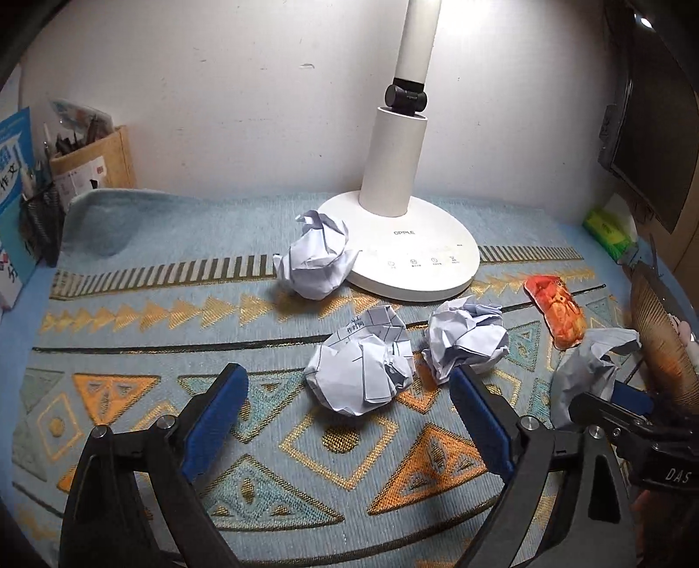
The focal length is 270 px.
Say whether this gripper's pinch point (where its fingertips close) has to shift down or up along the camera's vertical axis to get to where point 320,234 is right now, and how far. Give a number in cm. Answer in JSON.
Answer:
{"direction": "up", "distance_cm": 6.8}

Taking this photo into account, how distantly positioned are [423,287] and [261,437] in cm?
14.2

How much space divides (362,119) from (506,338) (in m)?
0.25

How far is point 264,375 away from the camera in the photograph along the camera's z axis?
14.3 cm

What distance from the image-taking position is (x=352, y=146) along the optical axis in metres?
0.26

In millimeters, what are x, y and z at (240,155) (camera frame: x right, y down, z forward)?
(-111, -142, 240)

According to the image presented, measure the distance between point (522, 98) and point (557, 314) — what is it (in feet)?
0.94

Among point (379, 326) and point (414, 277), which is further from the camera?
point (414, 277)

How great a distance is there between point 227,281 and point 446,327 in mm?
156

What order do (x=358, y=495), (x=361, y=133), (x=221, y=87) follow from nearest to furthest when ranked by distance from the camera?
(x=358, y=495) < (x=221, y=87) < (x=361, y=133)

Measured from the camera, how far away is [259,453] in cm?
11.2

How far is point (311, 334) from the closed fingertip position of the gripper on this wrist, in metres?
0.04

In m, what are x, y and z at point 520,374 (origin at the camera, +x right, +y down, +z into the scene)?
(0.127, 0.060, 0.159)

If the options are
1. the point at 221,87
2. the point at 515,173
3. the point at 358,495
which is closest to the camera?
the point at 358,495

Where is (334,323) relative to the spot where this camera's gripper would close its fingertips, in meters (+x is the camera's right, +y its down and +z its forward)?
(-0.008, -0.014, 0.044)

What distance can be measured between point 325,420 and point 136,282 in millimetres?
188

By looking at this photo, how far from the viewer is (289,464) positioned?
0.362 feet

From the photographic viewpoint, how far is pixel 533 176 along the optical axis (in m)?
0.32

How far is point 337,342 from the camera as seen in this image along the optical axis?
0.13 meters

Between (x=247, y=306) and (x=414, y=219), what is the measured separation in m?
0.17

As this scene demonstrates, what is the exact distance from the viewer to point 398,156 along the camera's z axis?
20.6 cm

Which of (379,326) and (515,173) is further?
(515,173)

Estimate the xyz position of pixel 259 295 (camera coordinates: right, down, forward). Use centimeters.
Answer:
(-6.2, 0.3, 18.4)

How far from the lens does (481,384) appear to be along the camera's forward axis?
9.1cm

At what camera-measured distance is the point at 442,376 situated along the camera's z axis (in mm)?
140

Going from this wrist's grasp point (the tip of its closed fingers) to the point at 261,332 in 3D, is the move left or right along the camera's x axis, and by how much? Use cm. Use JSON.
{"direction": "left", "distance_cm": 5.4}

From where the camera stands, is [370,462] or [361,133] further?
[361,133]
